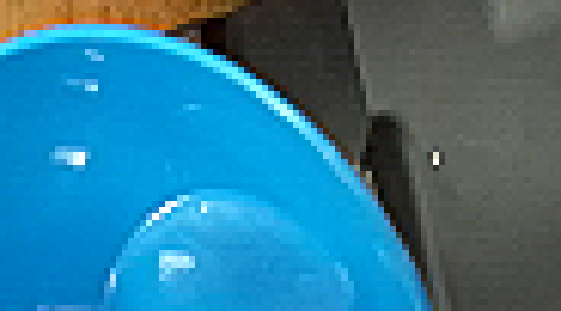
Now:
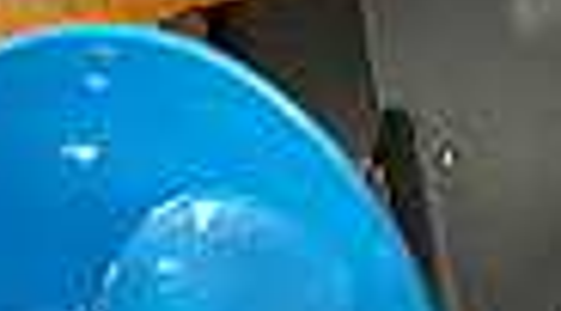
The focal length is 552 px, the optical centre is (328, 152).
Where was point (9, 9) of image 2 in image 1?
[9, 27]
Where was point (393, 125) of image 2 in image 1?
[381, 129]
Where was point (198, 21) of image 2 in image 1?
[192, 34]
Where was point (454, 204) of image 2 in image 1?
[441, 204]
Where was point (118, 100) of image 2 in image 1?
[111, 105]
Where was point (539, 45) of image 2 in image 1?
[518, 50]
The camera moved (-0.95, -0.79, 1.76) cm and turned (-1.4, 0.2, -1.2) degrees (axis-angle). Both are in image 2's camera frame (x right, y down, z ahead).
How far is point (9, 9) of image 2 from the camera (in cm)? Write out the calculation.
Match in image 1: (9, 27)
Lens distortion: small
Corrected for the turn = (9, 27) rotated by (1.4, -0.2, 1.2) degrees = (7, 6)
Disparity in y = 6 − 9 = -3 px, too small to triangulate
Depth by eye ≈ 120.8 cm
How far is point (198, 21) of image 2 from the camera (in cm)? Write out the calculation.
Match in image 1: (192, 34)
Lens distortion: small
Corrected for the turn = (192, 34) rotated by (1.4, -0.2, 1.2) degrees = (192, 17)
Disparity in x = 192 − 198 = -6 px, too small to triangulate
Depth by eye ≈ 62.1 cm
